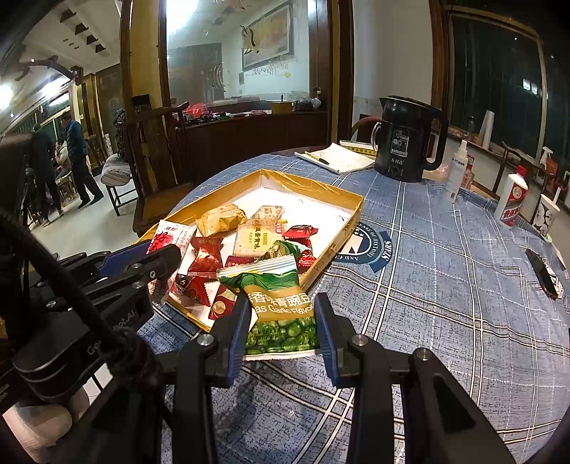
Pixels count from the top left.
Input: Find a blue checked tablecloth. Give the pixel, then the depth in centimetres.
Output: [445, 285], 24.2 centimetres
Input: From the camera's point of view, which is nearer: point [397, 89] or point [299, 370]? Tell me briefly.
Output: Closer: point [299, 370]
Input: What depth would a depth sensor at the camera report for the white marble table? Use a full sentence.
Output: I can't tell, because I don't see any white marble table.
Input: What is the distance between the camera and the green garlic pea packet? Tell me briefly.
Output: Roughly 10.9 centimetres from the viewpoint.
Input: How far does the camera sit from point [419, 137]? Tell me briefly.
Output: Point [419, 137] sits about 45.1 centimetres away.
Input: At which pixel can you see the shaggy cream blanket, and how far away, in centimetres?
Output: I'd need a view that shows the shaggy cream blanket, and this one doesn't.
